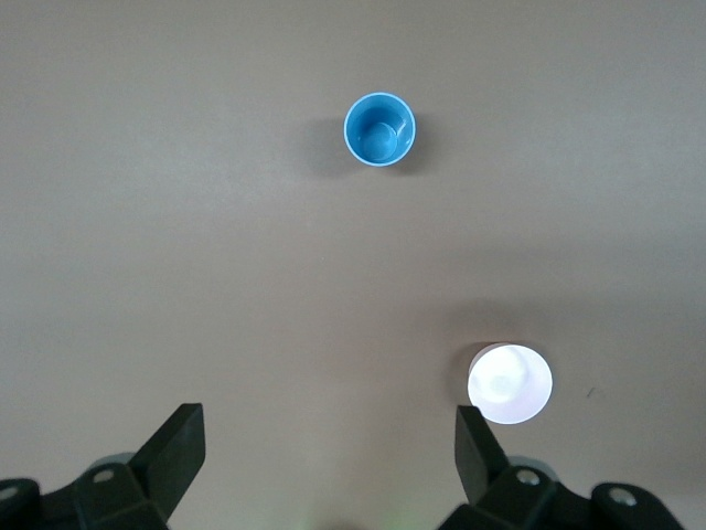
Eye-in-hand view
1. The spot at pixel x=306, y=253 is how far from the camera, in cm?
61.2 cm
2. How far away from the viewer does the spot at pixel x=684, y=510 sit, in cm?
64.0 cm
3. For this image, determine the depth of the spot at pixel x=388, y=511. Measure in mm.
666 mm
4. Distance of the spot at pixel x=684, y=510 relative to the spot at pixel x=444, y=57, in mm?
749 mm
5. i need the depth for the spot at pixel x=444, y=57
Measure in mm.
567 mm
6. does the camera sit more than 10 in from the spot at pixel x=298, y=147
yes
